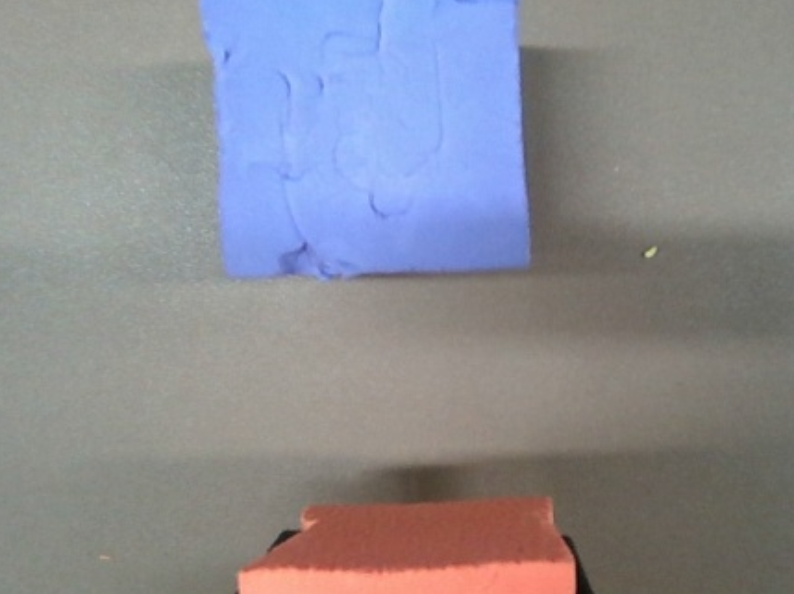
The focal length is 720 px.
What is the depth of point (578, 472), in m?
0.208
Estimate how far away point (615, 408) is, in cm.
20.5
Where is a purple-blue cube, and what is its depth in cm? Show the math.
Position in the image: (367, 95)
Edge pixels: (218, 127), (520, 113)
Apparent size = √((520 − 218)² + (127 − 113)²) = 302 px
True size ≈ 5.8 cm
Distance = focal length × true size / apparent size = 720 × 5.8 / 302 = 13.8 cm
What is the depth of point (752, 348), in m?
0.202
